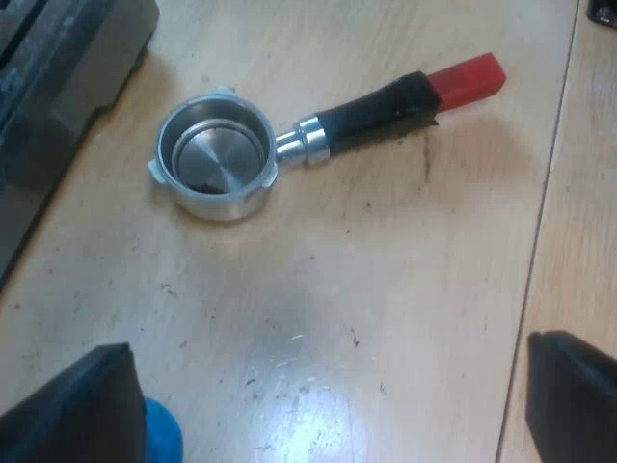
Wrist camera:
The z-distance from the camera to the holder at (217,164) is 31.3 centimetres.
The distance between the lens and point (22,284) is 29.2 centimetres.
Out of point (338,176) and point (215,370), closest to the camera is point (215,370).
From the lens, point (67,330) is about 28.6 centimetres away.
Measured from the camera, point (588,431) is 9.6 centimetres away.
